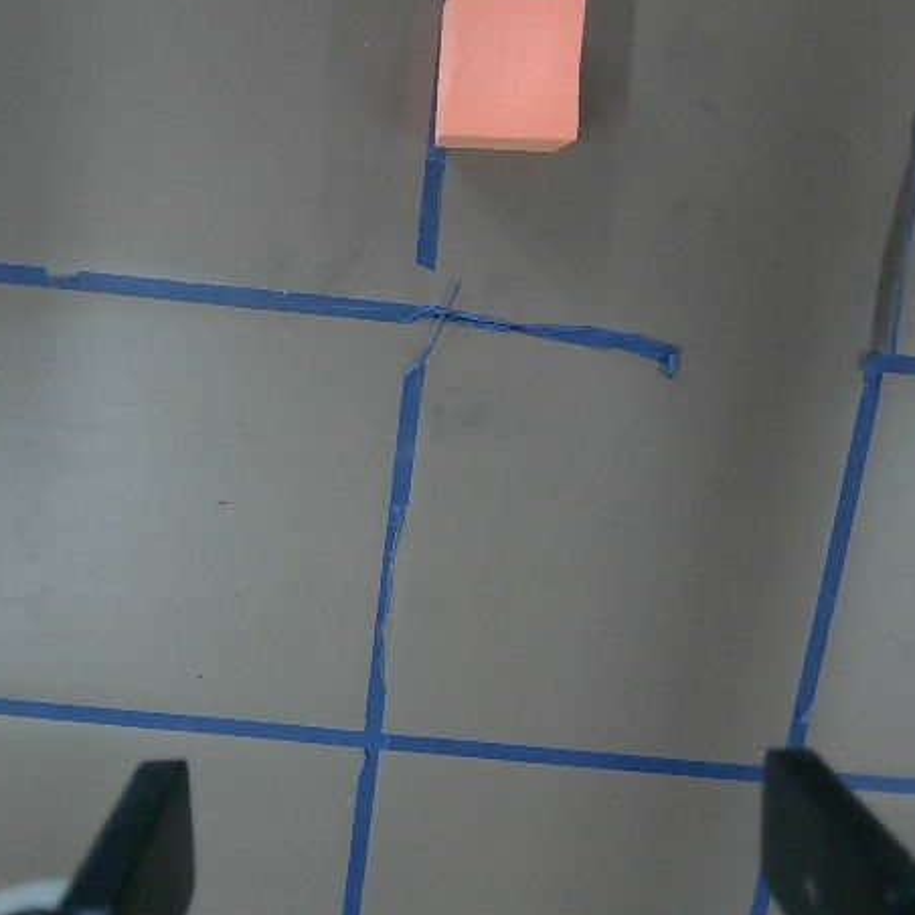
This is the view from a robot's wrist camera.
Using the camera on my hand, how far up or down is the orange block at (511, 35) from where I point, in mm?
Around 203 mm up, I think.
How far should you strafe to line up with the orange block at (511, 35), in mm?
Close to 33 mm to the right.
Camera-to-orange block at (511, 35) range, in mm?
I'd say 400 mm.
